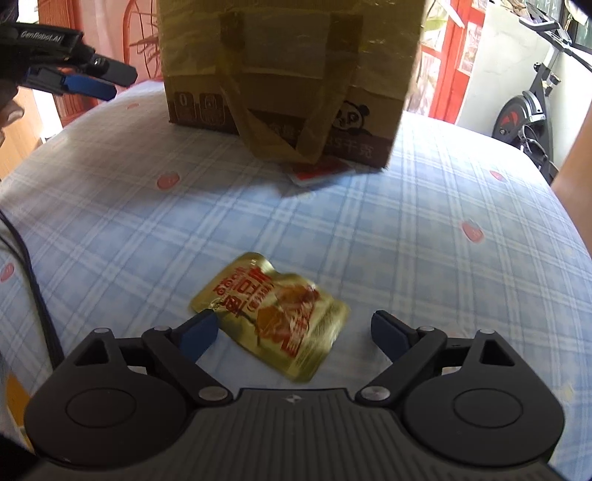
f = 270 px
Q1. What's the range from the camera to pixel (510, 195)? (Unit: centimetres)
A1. roughly 26.5 cm

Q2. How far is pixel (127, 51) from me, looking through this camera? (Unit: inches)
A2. roughly 19.3 in

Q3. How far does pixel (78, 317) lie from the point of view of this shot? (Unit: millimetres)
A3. roughly 149 mm

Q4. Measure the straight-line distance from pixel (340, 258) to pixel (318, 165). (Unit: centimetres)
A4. roughly 10.7 cm

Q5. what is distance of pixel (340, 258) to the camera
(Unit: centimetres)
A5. roughly 19.3 cm

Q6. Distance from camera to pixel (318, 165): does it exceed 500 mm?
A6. no

